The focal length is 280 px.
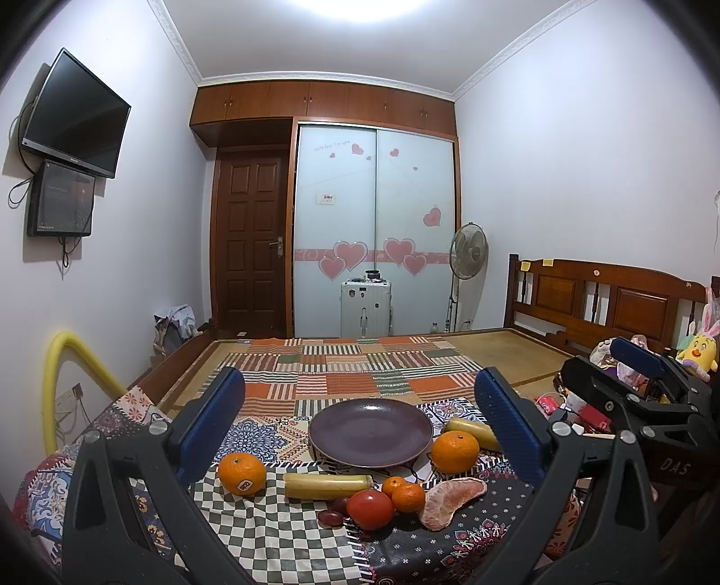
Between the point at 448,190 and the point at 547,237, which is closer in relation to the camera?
the point at 547,237

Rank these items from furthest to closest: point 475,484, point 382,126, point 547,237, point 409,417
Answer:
point 382,126
point 547,237
point 409,417
point 475,484

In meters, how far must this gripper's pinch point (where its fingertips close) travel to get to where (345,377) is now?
0.97

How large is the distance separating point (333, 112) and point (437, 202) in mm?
1263

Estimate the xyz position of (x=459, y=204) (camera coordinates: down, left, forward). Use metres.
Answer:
(-0.816, -0.929, 2.415)

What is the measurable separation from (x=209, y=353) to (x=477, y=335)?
5.068ft

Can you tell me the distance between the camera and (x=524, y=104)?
1.35 meters

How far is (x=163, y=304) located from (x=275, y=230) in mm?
1387

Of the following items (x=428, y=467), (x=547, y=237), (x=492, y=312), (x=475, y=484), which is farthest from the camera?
(x=492, y=312)

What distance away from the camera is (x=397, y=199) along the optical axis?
7.637ft

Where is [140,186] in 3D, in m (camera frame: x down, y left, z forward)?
(-0.683, 1.458, 1.295)

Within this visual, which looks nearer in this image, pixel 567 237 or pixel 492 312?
pixel 567 237

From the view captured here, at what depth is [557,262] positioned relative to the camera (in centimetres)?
129.2

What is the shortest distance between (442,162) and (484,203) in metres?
0.64

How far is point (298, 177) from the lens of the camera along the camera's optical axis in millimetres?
2175

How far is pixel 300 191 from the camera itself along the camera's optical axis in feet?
7.20

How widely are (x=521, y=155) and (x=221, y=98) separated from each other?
257.5cm

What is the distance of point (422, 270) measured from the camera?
2.44 meters

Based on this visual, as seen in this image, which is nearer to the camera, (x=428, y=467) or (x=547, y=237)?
(x=428, y=467)

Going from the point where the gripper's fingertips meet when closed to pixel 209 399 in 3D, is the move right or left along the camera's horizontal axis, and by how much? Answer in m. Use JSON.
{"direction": "left", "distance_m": 0.055}

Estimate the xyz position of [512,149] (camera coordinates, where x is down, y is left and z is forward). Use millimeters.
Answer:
(-1026, -1099, 1600)

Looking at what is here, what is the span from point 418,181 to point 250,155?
5.940 feet

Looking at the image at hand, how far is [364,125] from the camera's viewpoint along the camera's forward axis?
7.081 feet

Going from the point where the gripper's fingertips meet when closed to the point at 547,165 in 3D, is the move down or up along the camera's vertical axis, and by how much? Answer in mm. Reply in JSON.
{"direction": "up", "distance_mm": 806}

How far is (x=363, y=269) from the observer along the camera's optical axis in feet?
7.74

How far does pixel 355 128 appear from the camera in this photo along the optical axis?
7.185 feet

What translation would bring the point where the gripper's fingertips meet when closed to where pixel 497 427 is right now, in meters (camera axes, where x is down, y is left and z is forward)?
(0.019, -0.054, -0.041)
